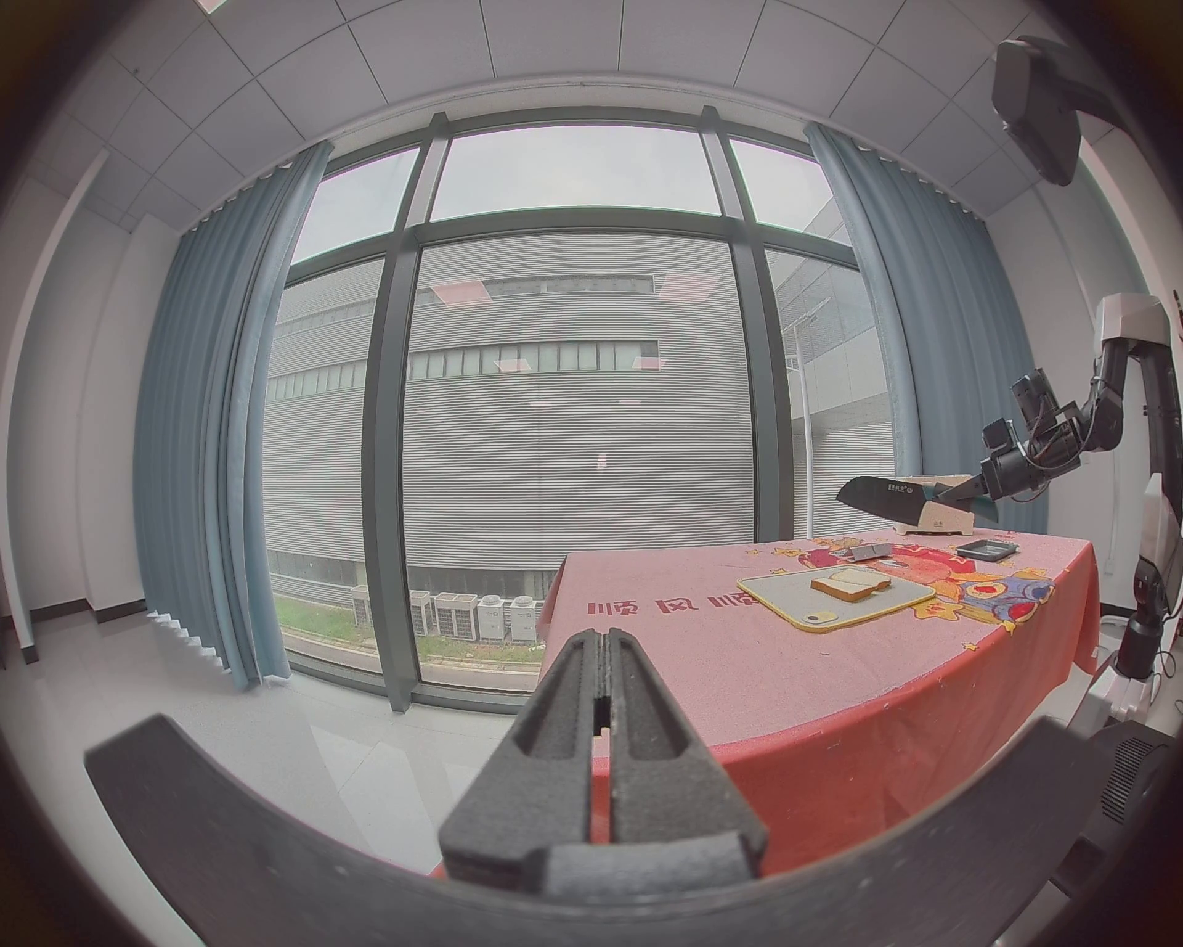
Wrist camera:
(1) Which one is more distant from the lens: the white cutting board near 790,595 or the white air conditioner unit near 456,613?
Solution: The white air conditioner unit.
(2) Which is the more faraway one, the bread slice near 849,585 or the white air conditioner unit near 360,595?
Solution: The white air conditioner unit.
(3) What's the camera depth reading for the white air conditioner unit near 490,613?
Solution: 1.171 meters.
